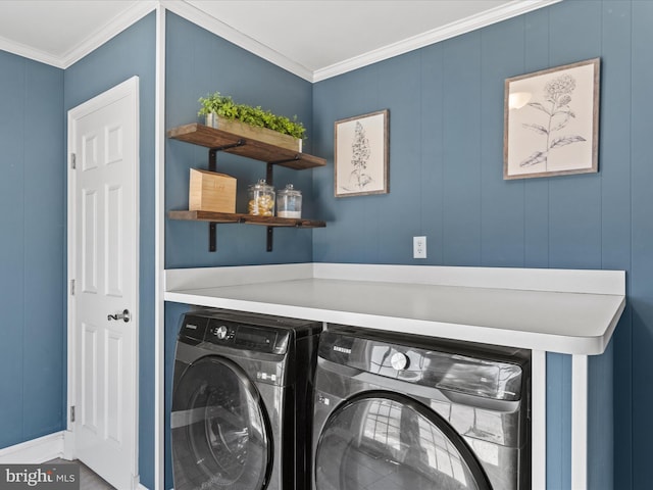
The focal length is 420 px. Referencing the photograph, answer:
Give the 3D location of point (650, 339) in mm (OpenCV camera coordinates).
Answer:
(1258, 366, 1647)

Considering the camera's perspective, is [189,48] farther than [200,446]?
Yes

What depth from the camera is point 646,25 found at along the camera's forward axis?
1.67 m

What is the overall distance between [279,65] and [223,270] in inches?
49.8

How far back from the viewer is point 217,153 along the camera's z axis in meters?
2.15

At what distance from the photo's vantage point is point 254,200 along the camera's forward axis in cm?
220

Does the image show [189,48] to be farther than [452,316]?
Yes

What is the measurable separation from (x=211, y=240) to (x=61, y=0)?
1.27m

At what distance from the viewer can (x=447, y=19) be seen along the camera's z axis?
2098mm

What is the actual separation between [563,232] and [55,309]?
2.74 metres

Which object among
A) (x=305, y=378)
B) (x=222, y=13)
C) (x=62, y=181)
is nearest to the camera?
(x=305, y=378)

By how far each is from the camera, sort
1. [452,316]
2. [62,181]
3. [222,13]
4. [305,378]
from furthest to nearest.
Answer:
[62,181], [222,13], [305,378], [452,316]

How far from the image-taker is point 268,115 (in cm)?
217

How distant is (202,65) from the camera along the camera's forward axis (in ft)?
6.86

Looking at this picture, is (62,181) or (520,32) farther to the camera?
(62,181)

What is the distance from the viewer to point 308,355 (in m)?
1.49

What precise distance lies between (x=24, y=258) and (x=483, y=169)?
249 centimetres

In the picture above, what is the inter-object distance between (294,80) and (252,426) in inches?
79.1

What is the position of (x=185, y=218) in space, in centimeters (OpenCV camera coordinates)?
(-62, -11, 185)

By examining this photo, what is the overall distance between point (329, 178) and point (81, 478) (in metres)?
2.16

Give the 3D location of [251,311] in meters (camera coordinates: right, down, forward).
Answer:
(-0.28, 0.25, 1.56)

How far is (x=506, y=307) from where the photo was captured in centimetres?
136

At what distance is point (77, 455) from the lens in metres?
2.40
